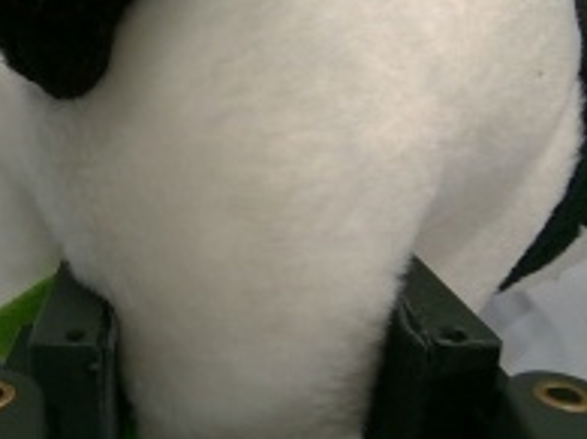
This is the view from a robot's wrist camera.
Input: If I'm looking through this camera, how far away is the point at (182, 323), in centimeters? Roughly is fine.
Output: Close to 8cm.
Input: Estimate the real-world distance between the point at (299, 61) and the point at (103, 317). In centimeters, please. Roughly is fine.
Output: Roughly 4cm.
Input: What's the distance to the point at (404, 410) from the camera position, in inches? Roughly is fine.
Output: The camera is 3in from the point at (404, 410).
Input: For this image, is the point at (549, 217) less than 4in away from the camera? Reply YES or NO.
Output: NO
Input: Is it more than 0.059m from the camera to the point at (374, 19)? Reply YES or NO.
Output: YES
